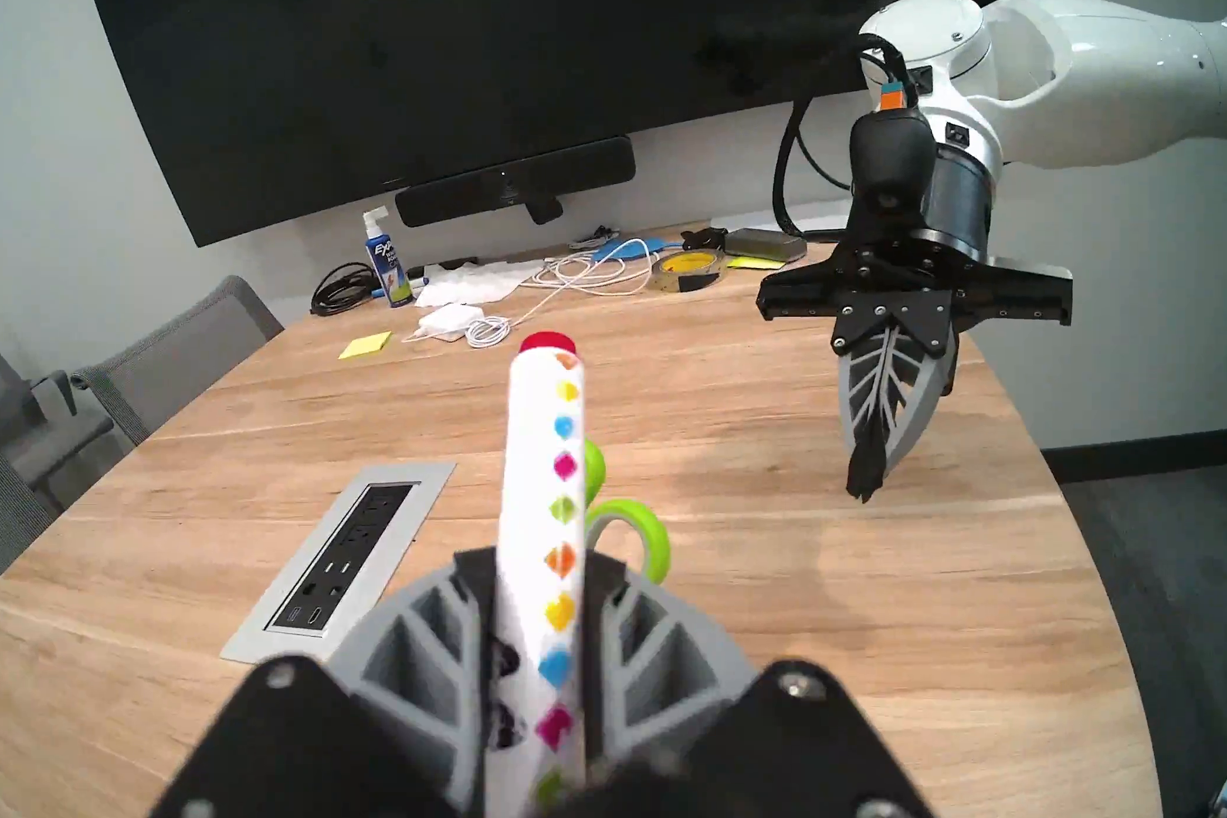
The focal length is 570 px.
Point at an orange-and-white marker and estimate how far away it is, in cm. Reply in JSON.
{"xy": [534, 746], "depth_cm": 9.1}
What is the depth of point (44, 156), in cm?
137.1
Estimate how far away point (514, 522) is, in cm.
10.9
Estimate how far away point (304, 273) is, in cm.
139.5
